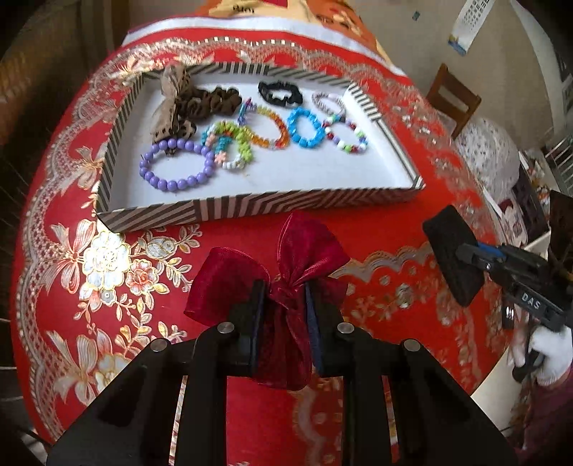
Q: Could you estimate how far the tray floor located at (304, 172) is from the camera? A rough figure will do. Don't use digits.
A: Twenty-two centimetres
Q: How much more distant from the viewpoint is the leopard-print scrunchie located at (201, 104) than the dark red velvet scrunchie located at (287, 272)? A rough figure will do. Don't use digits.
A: Eight centimetres
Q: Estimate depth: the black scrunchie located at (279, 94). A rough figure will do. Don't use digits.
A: Twenty-seven centimetres
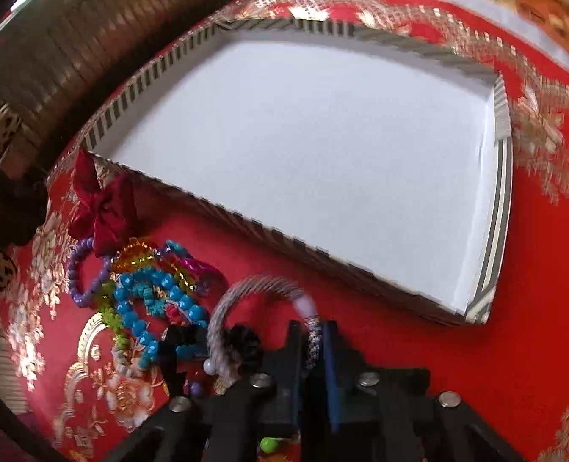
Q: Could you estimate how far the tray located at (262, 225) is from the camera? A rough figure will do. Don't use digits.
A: Eleven centimetres
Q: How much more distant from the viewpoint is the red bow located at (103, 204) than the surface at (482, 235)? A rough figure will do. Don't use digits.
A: Five centimetres
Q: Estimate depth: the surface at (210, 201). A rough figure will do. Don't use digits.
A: Twelve centimetres
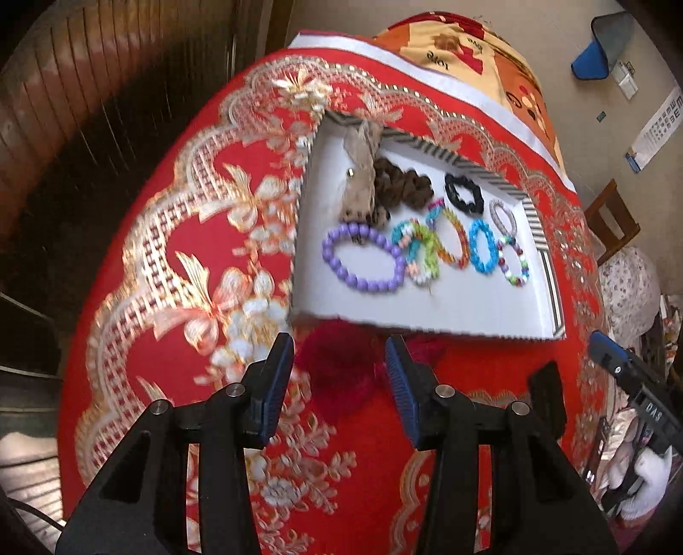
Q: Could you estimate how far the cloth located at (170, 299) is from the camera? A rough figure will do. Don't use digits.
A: Seventeen centimetres
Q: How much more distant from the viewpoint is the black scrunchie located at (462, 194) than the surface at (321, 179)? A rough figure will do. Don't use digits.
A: Six centimetres
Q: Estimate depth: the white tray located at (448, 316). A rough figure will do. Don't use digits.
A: Twenty-three centimetres
